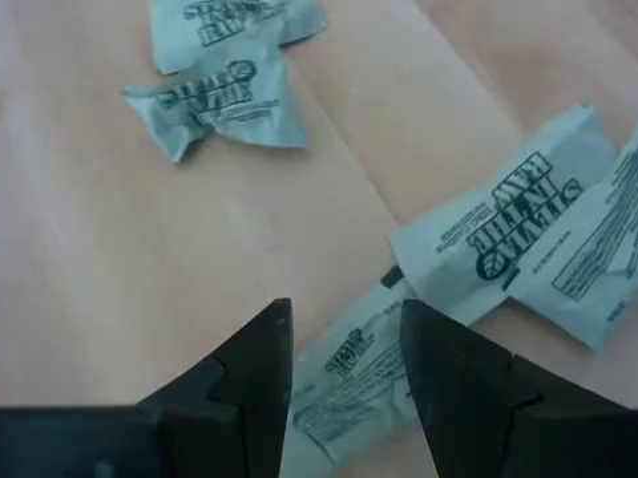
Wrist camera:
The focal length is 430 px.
The gripper should point straight at the small green-and-white wrapped packets at (550, 226). How far must it move in each in-plane direction? Reply in plain English. Answer: Roughly 2.0 inches right and 0.9 inches up.
